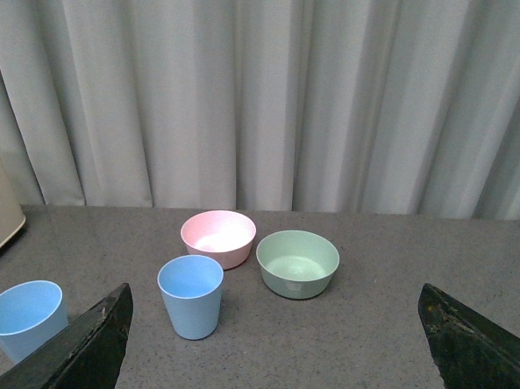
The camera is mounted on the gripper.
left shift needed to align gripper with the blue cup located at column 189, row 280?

Yes

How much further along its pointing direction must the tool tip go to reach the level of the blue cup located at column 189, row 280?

27.3 cm

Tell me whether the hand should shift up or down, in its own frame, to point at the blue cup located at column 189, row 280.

Down

